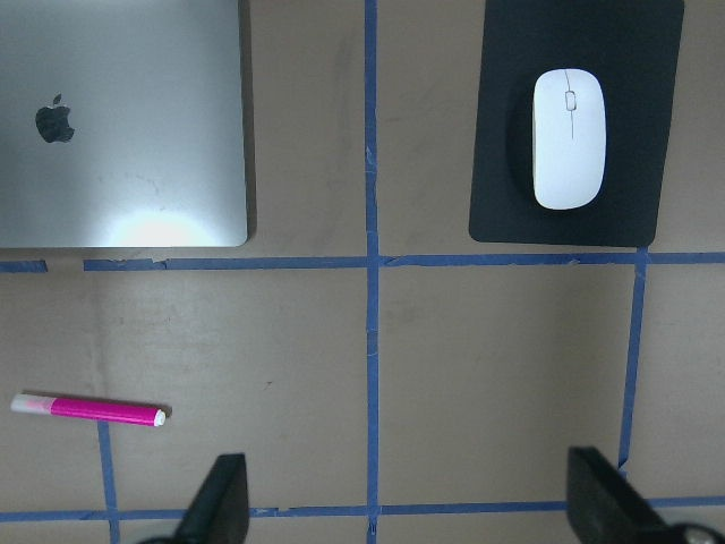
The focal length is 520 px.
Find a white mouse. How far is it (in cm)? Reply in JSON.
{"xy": [570, 124], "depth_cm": 41.6}
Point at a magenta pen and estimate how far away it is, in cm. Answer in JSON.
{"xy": [117, 413], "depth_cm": 46.7}
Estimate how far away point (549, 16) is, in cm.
42.6
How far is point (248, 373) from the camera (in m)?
0.47
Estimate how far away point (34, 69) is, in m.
0.42
